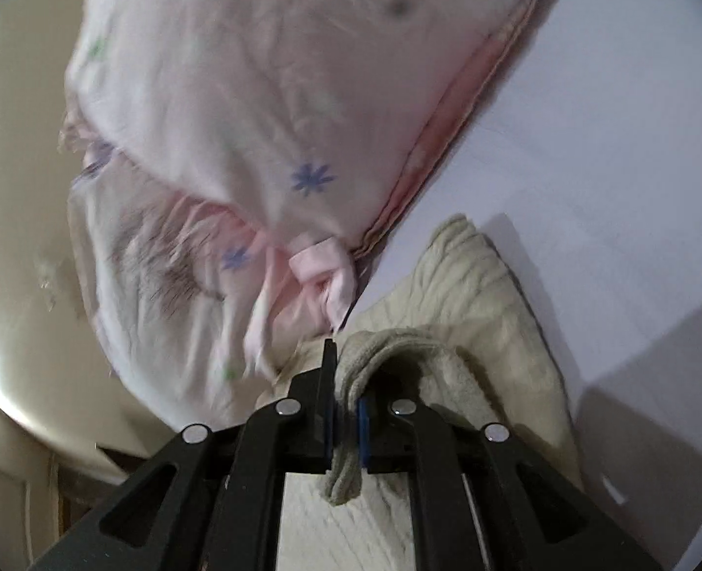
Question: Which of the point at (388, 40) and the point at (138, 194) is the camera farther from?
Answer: point at (138, 194)

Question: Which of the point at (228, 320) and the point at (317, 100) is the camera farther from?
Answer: point at (228, 320)

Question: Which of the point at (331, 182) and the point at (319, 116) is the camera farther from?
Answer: point at (331, 182)

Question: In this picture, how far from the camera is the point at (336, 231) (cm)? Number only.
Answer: 20.9

